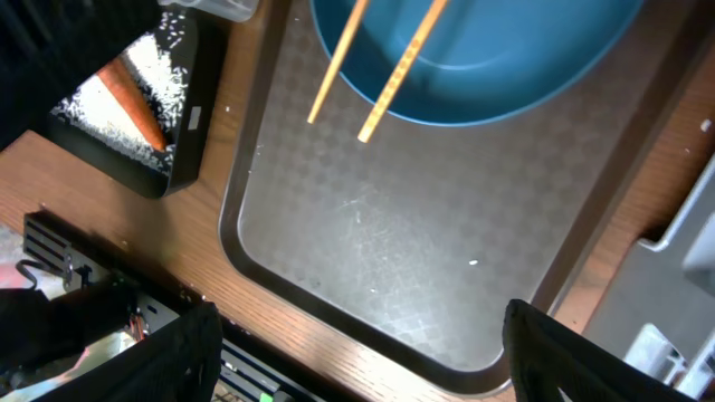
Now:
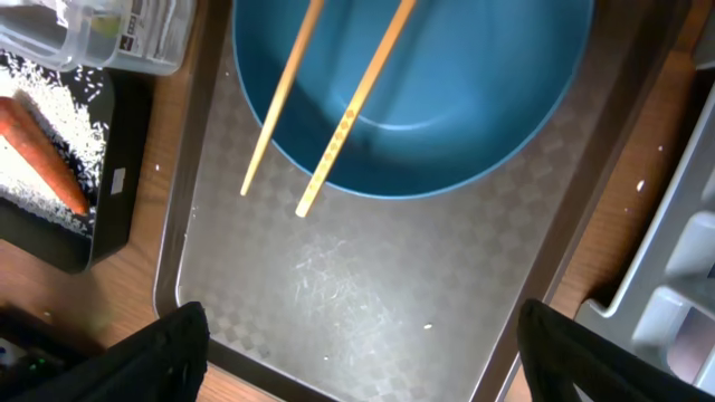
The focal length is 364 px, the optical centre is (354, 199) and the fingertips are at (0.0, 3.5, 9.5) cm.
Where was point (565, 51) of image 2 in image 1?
out of view
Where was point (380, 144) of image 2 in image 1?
[437, 83]
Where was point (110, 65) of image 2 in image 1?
[197, 5]
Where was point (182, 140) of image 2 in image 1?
[253, 80]
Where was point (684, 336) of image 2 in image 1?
out of view
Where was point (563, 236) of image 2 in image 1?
[614, 178]
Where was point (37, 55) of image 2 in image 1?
out of view
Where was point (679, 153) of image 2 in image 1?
out of view
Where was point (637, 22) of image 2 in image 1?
out of view
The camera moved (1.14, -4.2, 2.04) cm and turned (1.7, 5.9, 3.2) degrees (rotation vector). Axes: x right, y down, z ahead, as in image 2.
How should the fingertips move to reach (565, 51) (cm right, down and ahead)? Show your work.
In image 1: out of view, so can't triangulate
Depth ≈ 19.0 cm
Right of the camera ≈ 11.2 cm
Down from the camera ≈ -7.8 cm
Offset = (right, down, depth) - fingertips = (11.2, -7.8, 19.0) - (0.0, 3.5, 9.5) = (11.2, -11.3, 9.5) cm
Between the fingers? no
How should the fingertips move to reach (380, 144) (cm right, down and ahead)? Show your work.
In image 1: (437, 83)
Lens distortion: small
Without the rotation = (437, 83) rotated by (-1.7, -5.9, -3.2) degrees = (392, 93)
Parallax in y = 93 - 144 = -51 px
Pixels from centre = 93 - 199 = -106 px
Depth = (focal length · move down - pixels from centre · move ahead) / parallax = (364 · (-4.2) - (-106) · 2.04) / (-51) = (-1528.8 - (-216.24)) / (-51) = -1312.56 / (-51) = 25.7 cm
Right of the camera = (x - centre x) · depth / focal length = (380 - 354) · 25.7 / 364 = 1.8 cm
Down from the camera = (y - centre y) · depth / focal length = (144 - 199) · 25.7 / 364 = -3.9 cm
Offset = (right, down, depth) - fingertips = (1.8, -3.9, 25.7) - (0.0, 3.5, 9.5) = (1.8, -7.4, 16.2) cm
Between the fingers? no
